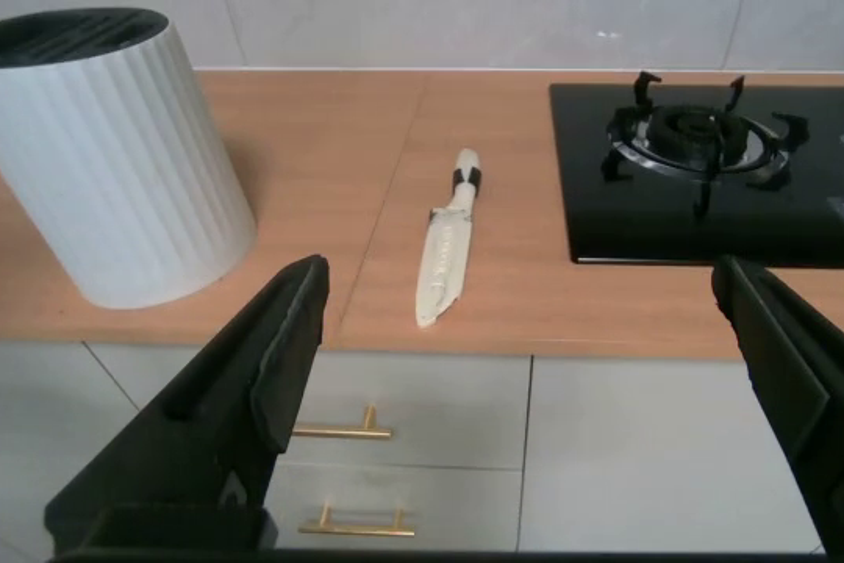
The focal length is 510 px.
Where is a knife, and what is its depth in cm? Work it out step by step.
Pixel: (446, 260)
Opposite edges: (425, 235), (469, 242)
Size in pixels = √((469 − 425)² + (242 − 235)²) = 45 px
Real size ≈ 4.4 cm
Depth = focal length × real size / size in pixels = 510 × 4.4 / 45 = 49.9 cm
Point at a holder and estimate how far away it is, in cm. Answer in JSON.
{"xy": [114, 157], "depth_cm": 34.9}
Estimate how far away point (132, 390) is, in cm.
50.1
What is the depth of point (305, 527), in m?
0.778
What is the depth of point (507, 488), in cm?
68.4
